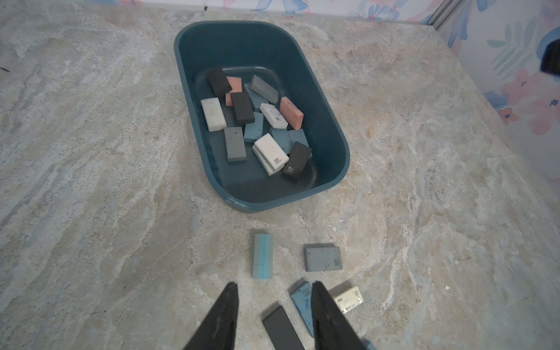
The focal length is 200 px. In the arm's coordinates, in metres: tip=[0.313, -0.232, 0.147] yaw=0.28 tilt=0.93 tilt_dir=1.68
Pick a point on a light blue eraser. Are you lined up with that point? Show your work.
Light blue eraser: pixel (263, 239)
Spot straight below the gripper: (249, 281)
Gap right in the picture: about 0.013 m
Gap up in the picture: about 0.040 m
Picture right, in the arm's axes = (cos(yaw), sin(yaw)) = (cos(0.28), sin(0.28)) = (0.961, 0.276)
Picture up, in the arm's axes = (-sin(yaw), cos(yaw)) = (-0.276, 0.961)
Move = gap right * picture right + gap up * picture up = 0.013 * (0.961, 0.276) + 0.040 * (-0.276, 0.961) = (0.001, 0.042) m
New position = tip + move = (0.313, -0.232) + (0.001, 0.042) = (0.314, -0.190) m
Length of the move = sqrt(0.001^2 + 0.042^2) = 0.042 m
Lined up (within 0.02 m)? 0.042 >= 0.02, so no
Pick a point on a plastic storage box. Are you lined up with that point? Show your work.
Plastic storage box: pixel (251, 47)
Spot straight below the gripper: (249, 281)
Gap right in the picture: about -0.016 m
Gap up in the picture: about 0.301 m
Picture right, in the arm's axes = (cos(yaw), sin(yaw)) = (cos(0.28), sin(0.28)) = (0.961, 0.276)
Picture up, in the arm's axes = (-sin(yaw), cos(yaw)) = (-0.276, 0.961)
Move = gap right * picture right + gap up * picture up = -0.016 * (0.961, 0.276) + 0.301 * (-0.276, 0.961) = (-0.098, 0.285) m
New position = tip + move = (0.313, -0.232) + (-0.098, 0.285) = (0.215, 0.053) m
Length of the move = sqrt((-0.098)^2 + 0.285^2) = 0.301 m
Lined up (within 0.02 m)? 0.301 >= 0.02, so no
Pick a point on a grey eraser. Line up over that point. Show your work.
Grey eraser: pixel (232, 133)
Spot straight below the gripper: (249, 281)
Gap right in the picture: about -0.034 m
Gap up in the picture: about 0.168 m
Picture right, in the arm's axes = (cos(yaw), sin(yaw)) = (cos(0.28), sin(0.28)) = (0.961, 0.276)
Picture up, in the arm's axes = (-sin(yaw), cos(yaw)) = (-0.276, 0.961)
Move = gap right * picture right + gap up * picture up = -0.034 * (0.961, 0.276) + 0.168 * (-0.276, 0.961) = (-0.079, 0.152) m
New position = tip + move = (0.313, -0.232) + (-0.079, 0.152) = (0.234, -0.080) m
Length of the move = sqrt((-0.079)^2 + 0.152^2) = 0.171 m
Lined up before the move (within 0.02 m)? 0.171 >= 0.02, so no
